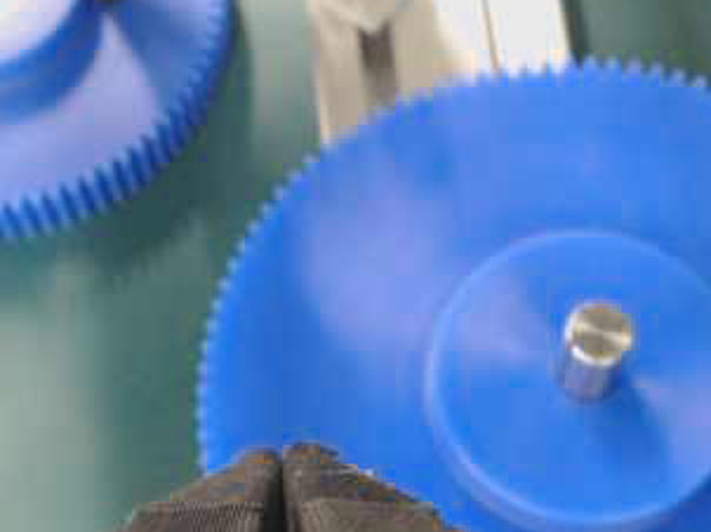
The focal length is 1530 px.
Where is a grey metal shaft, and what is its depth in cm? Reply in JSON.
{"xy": [599, 330], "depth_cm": 26.7}
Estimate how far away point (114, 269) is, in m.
0.365
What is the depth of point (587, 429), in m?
0.281
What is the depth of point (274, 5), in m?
0.387
